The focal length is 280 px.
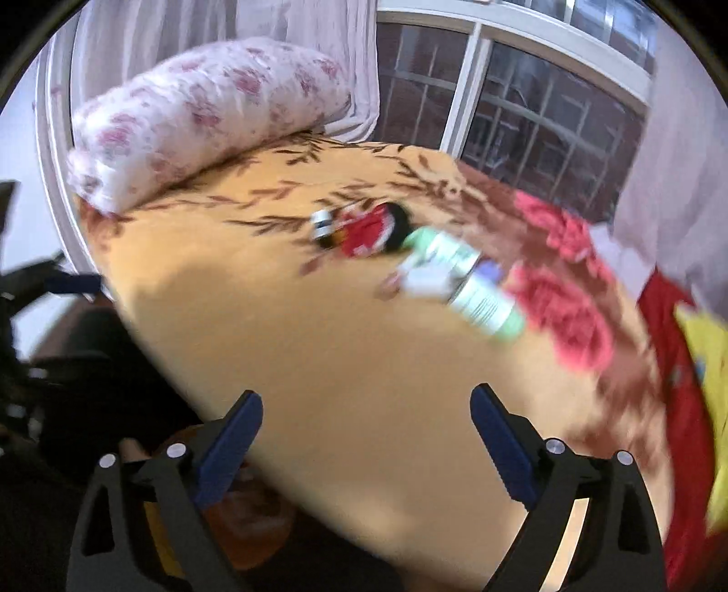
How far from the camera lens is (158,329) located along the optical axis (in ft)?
0.69

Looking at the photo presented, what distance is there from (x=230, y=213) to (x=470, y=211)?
1.347 feet

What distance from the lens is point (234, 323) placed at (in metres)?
0.21

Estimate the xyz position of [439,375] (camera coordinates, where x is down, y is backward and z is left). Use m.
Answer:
(0.047, -0.217, -0.058)

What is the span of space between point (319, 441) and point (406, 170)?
0.55m

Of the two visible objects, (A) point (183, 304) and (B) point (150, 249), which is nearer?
(A) point (183, 304)

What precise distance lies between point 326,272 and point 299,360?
125 millimetres

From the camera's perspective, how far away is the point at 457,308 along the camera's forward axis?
0.28 metres

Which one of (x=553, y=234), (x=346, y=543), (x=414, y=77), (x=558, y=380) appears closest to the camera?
(x=346, y=543)

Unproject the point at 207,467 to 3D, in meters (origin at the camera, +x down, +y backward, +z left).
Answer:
(0.044, -0.063, 0.046)

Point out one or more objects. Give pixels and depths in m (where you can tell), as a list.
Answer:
- red wrapper (371, 232): 0.307 m
- orange bin (245, 524)
- small white container (429, 281): 0.300 m
- rolled floral quilt (205, 119): 0.327 m
- yellow floral blanket (341, 364): 0.201 m

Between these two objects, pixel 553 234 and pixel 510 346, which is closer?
pixel 510 346

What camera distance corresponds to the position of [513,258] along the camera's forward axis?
386 millimetres

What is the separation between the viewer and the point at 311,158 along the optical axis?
1.716ft

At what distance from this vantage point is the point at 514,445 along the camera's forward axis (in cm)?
7.2

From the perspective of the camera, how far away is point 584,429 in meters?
0.19

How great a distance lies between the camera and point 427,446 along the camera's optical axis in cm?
16.9

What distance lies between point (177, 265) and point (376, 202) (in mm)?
302
